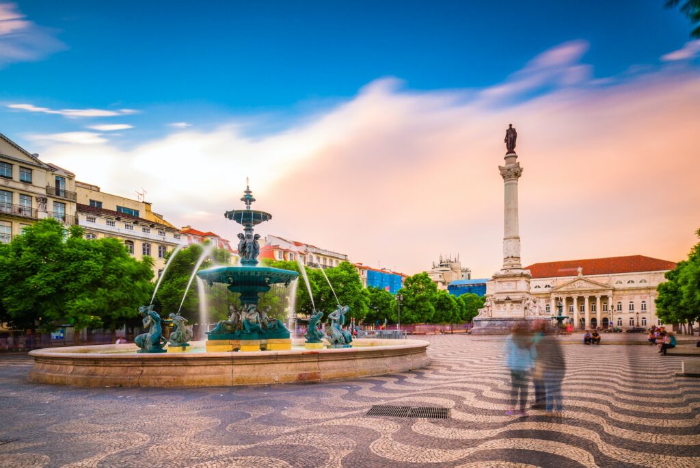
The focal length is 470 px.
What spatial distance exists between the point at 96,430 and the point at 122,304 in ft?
88.7

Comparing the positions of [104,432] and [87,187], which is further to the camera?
[87,187]

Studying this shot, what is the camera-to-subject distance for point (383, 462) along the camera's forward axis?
229 inches

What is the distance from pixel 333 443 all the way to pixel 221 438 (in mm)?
1692

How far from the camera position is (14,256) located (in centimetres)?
2905

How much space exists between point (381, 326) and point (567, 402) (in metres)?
65.9

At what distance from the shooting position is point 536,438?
691 centimetres

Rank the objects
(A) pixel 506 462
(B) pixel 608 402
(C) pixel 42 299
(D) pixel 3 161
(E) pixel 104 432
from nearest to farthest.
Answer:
1. (A) pixel 506 462
2. (E) pixel 104 432
3. (B) pixel 608 402
4. (C) pixel 42 299
5. (D) pixel 3 161

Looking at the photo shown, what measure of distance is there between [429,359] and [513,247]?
39.9 meters

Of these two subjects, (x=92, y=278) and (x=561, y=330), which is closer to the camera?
(x=92, y=278)

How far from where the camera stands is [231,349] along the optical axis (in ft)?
51.4

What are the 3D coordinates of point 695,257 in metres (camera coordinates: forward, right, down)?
(36.66, 26.96, 1.84)

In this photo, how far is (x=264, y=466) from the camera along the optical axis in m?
5.66

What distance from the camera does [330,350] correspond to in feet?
41.4

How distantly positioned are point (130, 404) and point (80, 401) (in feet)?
4.37

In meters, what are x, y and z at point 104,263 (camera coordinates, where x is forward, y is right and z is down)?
(31.48, -16.42, 1.99)

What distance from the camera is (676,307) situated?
1978 inches

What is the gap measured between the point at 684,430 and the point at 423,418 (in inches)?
162

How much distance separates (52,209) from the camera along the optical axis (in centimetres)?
4400

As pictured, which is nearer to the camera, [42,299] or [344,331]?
[344,331]

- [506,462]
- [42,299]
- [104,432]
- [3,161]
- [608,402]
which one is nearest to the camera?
[506,462]

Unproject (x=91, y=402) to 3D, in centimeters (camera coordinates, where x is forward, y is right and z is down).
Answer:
(969, -534, 347)

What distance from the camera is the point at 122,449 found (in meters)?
6.41
